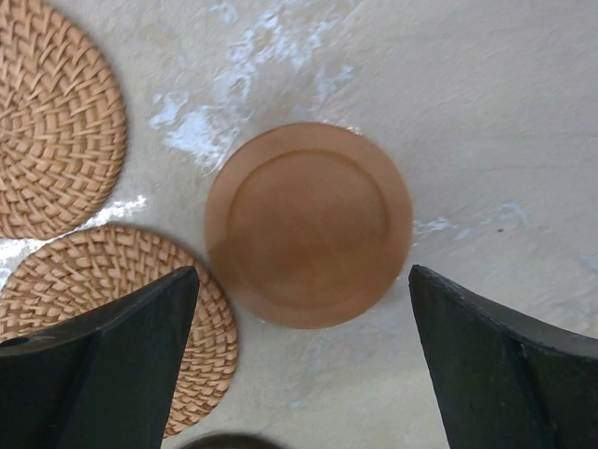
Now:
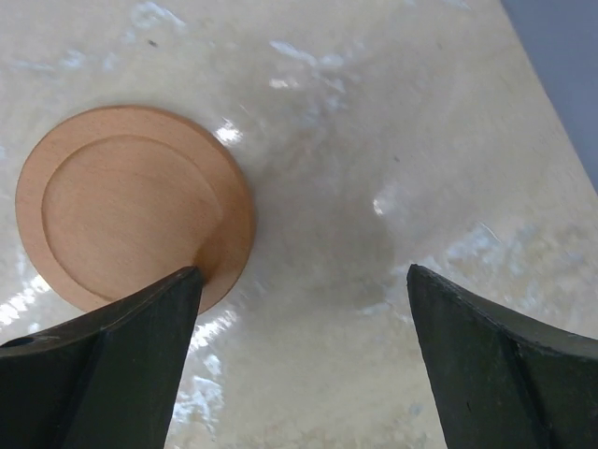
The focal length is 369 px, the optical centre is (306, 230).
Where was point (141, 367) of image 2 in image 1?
on the gripper
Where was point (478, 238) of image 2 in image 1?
out of view
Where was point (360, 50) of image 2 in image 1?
out of view
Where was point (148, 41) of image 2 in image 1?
[498, 228]
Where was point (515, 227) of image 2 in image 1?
out of view
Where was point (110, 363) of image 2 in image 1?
on the gripper
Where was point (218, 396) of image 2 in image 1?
out of view
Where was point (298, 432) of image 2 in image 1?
out of view
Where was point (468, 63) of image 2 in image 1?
out of view
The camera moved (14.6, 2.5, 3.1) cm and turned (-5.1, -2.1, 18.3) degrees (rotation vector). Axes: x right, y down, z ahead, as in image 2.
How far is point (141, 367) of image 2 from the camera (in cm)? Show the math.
Same point in image 1: it moves with the camera, so can't triangulate
Depth by eye ≈ 9.7 cm
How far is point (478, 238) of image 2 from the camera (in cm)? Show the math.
Same point in image 1: out of view, so can't triangulate
Depth by eye ≈ 16.9 cm
